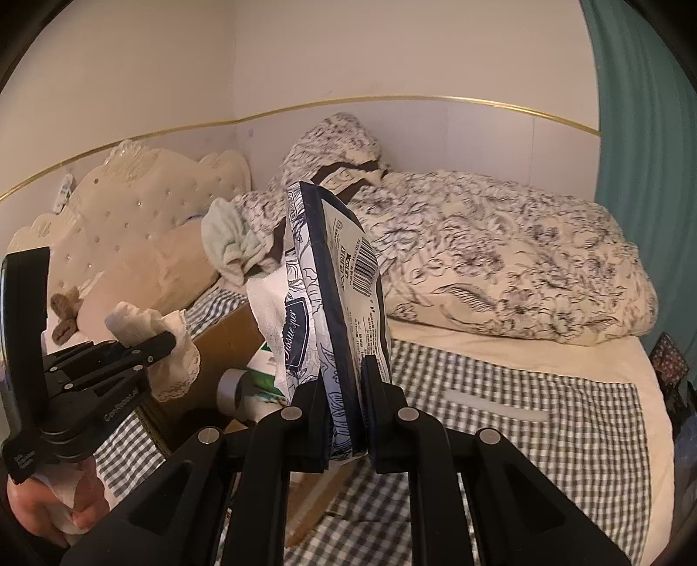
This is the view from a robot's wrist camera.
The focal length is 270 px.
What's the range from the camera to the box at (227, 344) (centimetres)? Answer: Around 36.9 centimetres
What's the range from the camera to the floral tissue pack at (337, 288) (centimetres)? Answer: Around 10.2 centimetres
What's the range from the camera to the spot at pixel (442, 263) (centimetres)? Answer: Around 52.0 centimetres
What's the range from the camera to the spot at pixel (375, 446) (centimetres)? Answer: Around 7.0 centimetres
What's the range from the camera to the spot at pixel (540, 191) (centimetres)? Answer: Around 62.8 centimetres
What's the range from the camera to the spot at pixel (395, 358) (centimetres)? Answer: Around 48.6 centimetres
